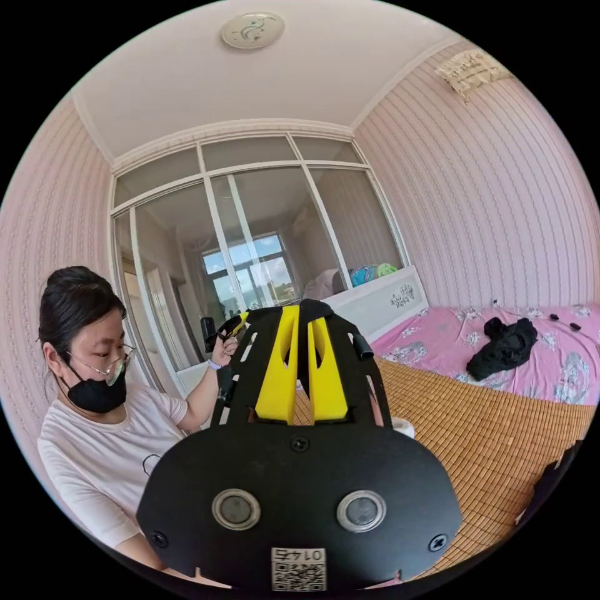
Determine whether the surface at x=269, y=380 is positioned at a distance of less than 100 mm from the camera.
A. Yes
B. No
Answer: A
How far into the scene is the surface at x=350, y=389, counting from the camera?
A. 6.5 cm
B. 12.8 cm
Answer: A
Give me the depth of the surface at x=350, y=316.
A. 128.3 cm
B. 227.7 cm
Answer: A
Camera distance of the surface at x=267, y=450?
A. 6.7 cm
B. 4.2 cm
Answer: B
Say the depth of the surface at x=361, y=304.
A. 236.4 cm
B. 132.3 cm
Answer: B
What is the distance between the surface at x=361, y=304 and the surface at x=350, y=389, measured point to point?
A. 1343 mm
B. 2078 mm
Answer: A
